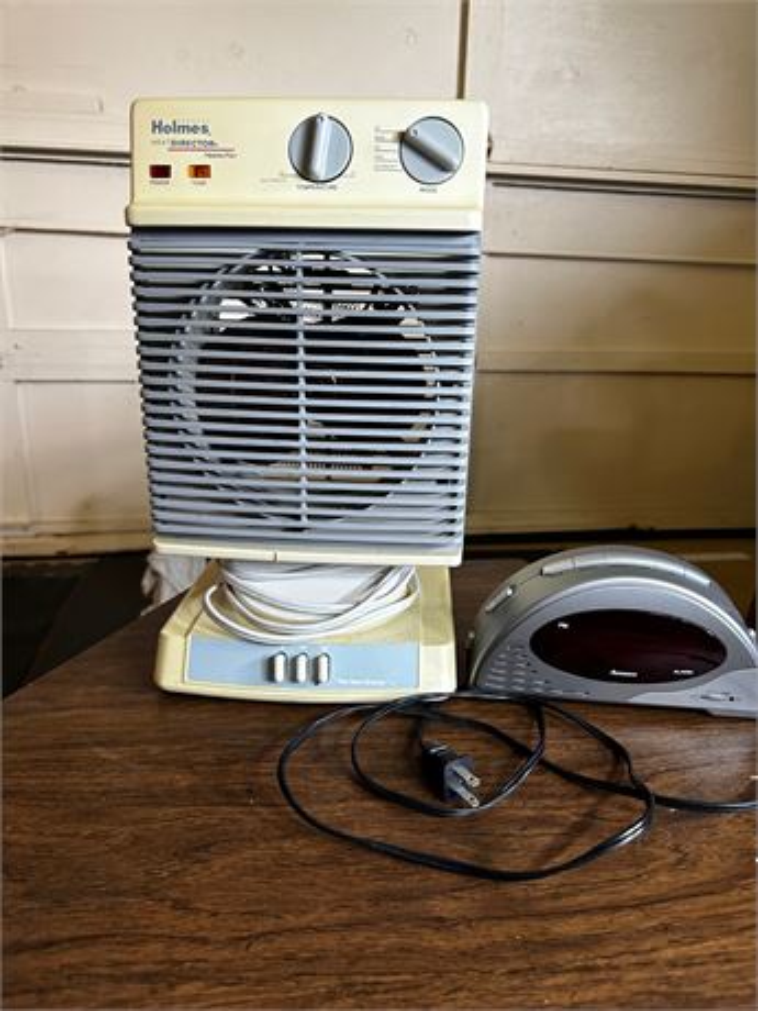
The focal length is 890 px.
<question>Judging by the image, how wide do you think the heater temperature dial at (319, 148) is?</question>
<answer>Roughly 3.9 cm.</answer>
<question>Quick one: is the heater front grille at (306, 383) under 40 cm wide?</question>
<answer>Yes.</answer>
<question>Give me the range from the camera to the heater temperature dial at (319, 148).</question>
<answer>Roughly 51.1 cm.</answer>
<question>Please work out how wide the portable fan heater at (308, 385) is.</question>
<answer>Roughly 20.4 cm.</answer>
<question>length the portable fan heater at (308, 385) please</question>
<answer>Roughly 36.7 cm.</answer>
